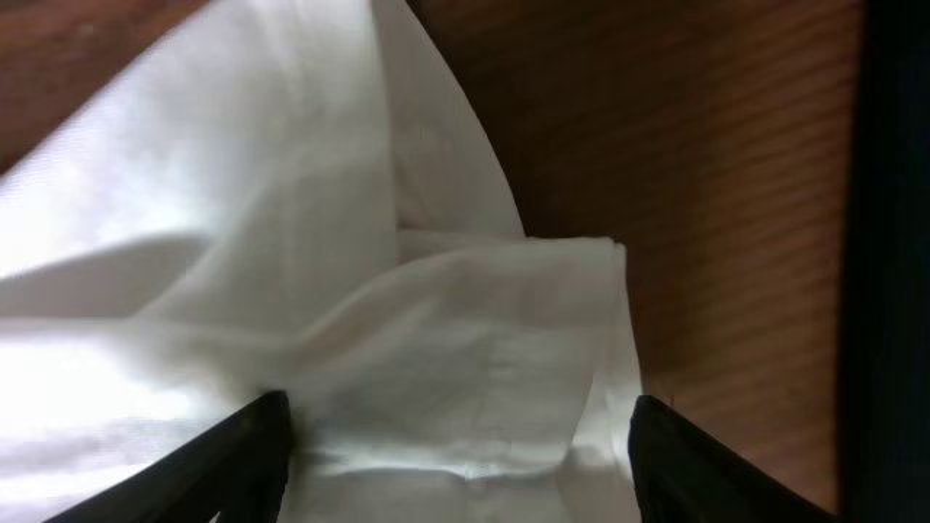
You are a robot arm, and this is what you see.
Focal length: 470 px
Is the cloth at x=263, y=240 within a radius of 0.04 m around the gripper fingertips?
No
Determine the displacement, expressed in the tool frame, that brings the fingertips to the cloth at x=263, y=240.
Left 0.039 m; up 0.035 m; forward 0.015 m
